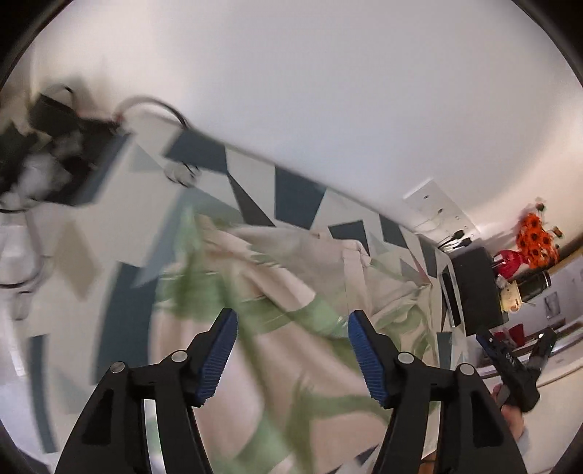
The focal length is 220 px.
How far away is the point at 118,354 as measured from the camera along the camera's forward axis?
15.1 centimetres

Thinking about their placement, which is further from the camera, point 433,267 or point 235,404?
point 433,267

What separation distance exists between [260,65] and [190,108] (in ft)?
0.43

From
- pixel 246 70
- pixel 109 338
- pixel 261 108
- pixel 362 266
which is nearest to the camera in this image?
pixel 109 338

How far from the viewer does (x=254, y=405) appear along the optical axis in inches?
6.70

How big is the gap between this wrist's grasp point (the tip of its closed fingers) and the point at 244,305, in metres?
0.10

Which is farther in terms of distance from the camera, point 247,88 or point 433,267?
point 433,267

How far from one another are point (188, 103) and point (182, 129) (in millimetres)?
46

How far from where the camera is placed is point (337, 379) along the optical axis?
0.23m

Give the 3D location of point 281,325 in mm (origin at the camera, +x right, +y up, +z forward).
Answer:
(-11, -77, 231)

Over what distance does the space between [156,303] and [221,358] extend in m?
0.15

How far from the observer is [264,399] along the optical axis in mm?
178

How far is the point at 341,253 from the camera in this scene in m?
0.35

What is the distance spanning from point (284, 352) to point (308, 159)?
32.1cm

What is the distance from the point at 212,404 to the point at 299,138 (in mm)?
388

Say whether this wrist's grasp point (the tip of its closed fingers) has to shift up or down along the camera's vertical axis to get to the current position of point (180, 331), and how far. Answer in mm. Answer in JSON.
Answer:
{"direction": "down", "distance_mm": 36}

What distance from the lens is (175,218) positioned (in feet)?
0.81

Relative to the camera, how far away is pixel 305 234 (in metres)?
0.31

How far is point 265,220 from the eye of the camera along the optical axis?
0.32 m

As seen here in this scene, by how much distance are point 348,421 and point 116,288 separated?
11.55 inches

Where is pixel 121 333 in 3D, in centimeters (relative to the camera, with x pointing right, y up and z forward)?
(-16.5, -7.8, 16.2)

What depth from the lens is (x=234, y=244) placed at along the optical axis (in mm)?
249

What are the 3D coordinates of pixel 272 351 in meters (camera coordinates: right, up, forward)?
(-0.019, -0.100, 0.211)

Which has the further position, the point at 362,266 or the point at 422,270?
the point at 422,270

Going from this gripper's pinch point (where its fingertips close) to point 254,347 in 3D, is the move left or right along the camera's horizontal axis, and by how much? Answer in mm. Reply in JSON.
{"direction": "left", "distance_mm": 35}

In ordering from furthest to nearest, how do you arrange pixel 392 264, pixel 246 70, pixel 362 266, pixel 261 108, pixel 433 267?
1. pixel 433 267
2. pixel 392 264
3. pixel 362 266
4. pixel 261 108
5. pixel 246 70

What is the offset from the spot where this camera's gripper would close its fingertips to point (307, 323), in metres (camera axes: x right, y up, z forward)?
(0.019, -0.048, 0.122)
